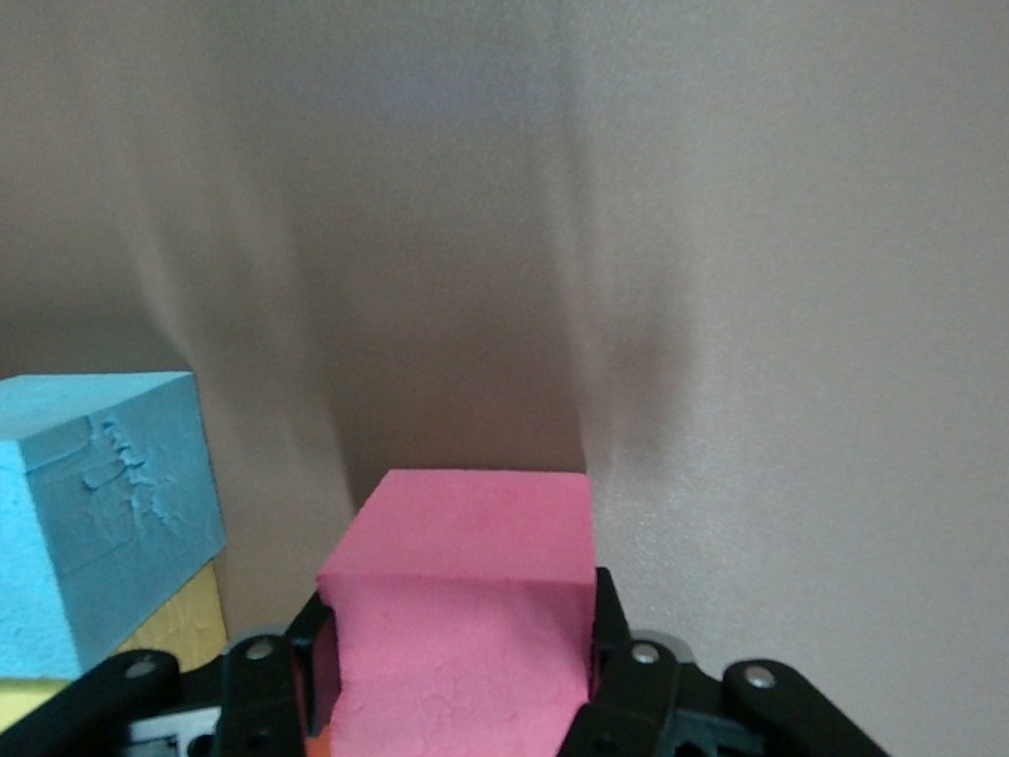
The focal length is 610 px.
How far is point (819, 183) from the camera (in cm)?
15.5
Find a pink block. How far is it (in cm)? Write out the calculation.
Position in the image: (457, 582)
Opposite edges: (336, 613), (591, 613)
Size in pixels = 591 − 336 = 255 px
Physical size ≈ 5.4 cm
Depth = focal length × physical size / size in pixels = 610 × 5.4 / 255 = 12.9 cm
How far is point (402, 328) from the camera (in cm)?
17.4
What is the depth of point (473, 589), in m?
0.126
